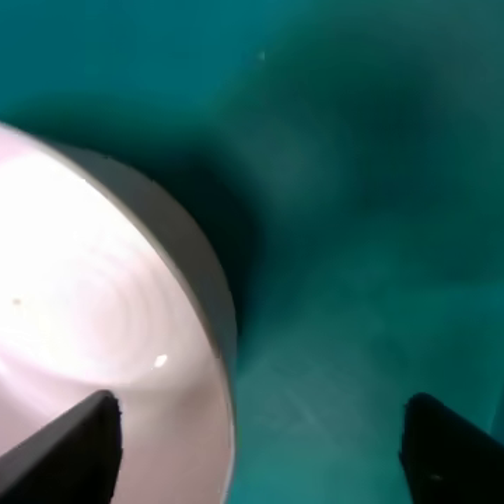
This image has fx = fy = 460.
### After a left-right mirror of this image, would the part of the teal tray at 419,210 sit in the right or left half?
left

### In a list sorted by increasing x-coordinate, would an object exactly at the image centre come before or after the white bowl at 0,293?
after

